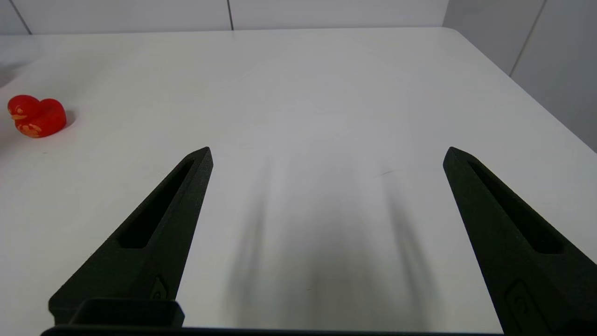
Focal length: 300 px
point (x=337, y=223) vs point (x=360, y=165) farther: Point (x=360, y=165)
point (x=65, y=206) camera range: 26.7 centimetres
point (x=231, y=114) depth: 36.4 centimetres
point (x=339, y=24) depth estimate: 57.4 centimetres
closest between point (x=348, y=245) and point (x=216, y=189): Point (x=348, y=245)
